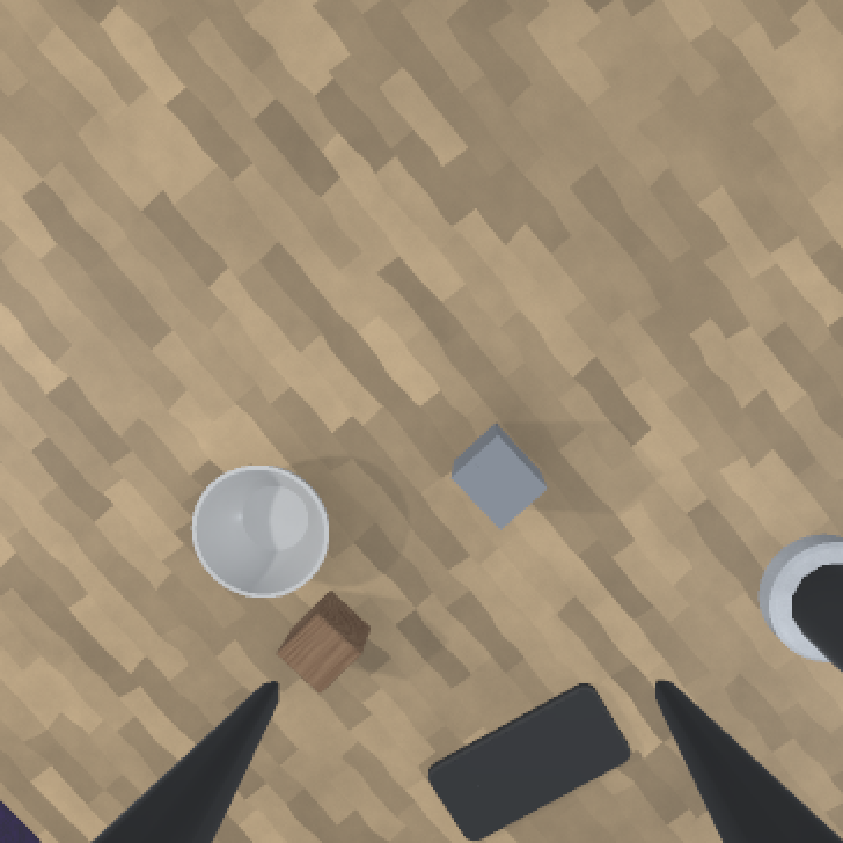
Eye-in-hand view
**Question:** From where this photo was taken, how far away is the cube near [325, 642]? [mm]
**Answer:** 437 mm

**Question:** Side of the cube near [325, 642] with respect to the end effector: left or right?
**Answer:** Left

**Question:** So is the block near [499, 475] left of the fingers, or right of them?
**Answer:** Right

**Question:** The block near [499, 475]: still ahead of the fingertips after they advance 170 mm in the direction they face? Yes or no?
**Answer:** Yes

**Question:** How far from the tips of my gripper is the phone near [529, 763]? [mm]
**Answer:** 411 mm

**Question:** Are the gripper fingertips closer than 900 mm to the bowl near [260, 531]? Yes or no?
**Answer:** Yes

